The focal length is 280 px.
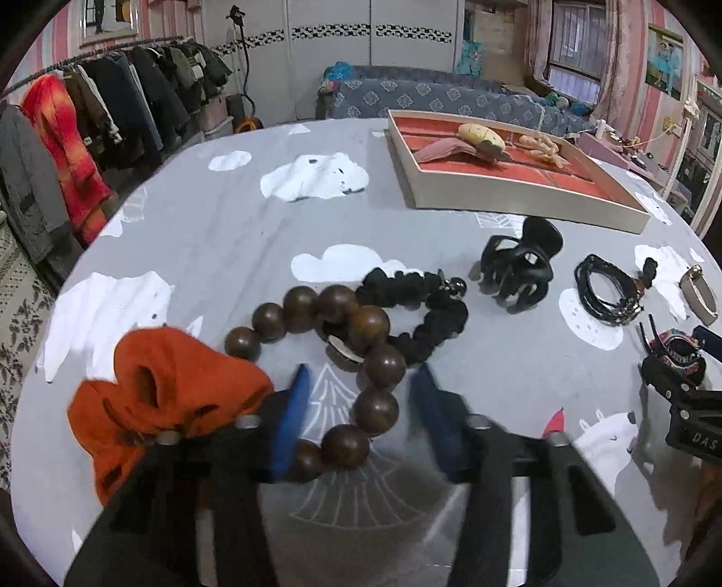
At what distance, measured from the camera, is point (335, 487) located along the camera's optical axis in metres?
0.10

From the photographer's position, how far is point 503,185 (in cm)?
20.2

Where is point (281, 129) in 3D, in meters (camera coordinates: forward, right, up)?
(0.387, -0.132, 0.275)

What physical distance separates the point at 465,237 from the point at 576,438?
16.2cm

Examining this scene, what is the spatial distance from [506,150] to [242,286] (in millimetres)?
412

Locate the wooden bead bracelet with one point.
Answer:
(361, 361)

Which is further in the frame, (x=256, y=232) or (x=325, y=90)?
(x=325, y=90)

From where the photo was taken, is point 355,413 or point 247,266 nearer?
point 355,413

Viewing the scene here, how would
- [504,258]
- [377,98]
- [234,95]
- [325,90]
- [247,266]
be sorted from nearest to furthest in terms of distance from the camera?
[504,258] → [247,266] → [377,98] → [325,90] → [234,95]

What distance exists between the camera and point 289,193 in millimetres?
243

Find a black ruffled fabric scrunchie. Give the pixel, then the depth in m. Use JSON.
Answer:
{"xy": [432, 305], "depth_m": 0.152}

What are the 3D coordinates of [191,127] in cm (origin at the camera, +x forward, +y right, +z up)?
(175.1, -147.7, 147.1)

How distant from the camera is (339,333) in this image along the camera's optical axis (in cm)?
13.2

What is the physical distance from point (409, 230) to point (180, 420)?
0.621 ft

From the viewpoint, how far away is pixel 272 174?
272mm

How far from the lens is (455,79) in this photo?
2.31 m

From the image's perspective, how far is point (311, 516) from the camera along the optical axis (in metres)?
0.09

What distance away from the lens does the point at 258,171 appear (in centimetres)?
27.8

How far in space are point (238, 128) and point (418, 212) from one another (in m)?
3.19
